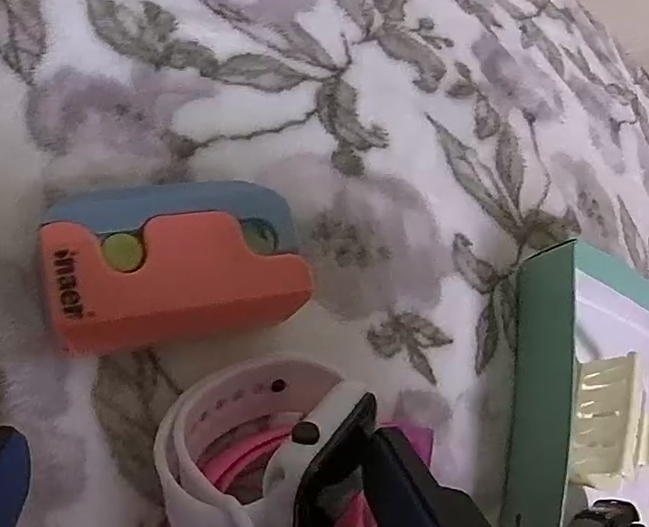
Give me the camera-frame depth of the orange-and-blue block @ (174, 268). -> 5.2 inches
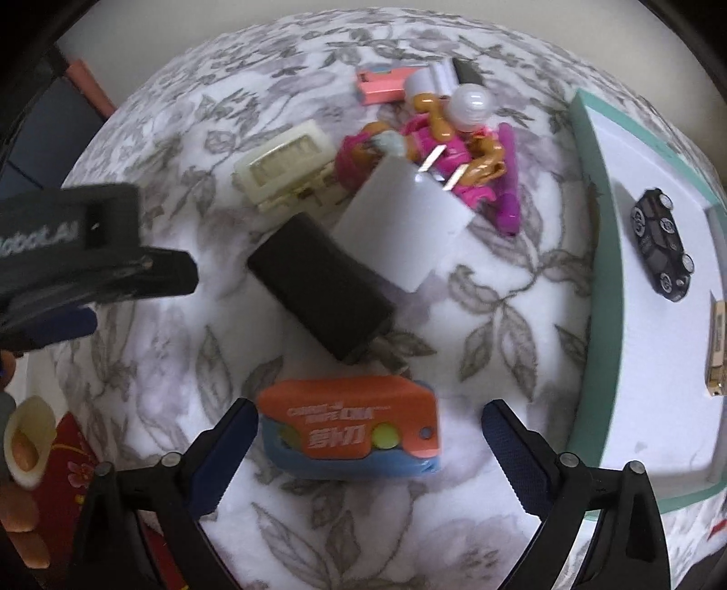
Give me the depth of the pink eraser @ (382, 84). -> 5.6 inches
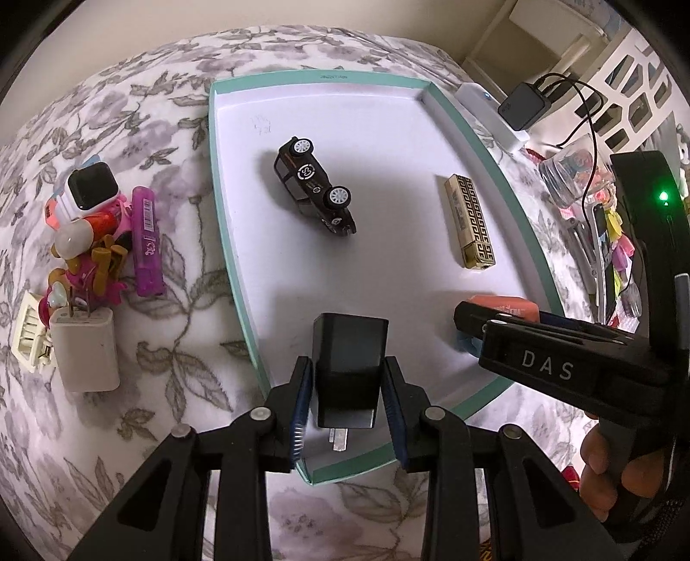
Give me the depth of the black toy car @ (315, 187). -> 5.5 inches
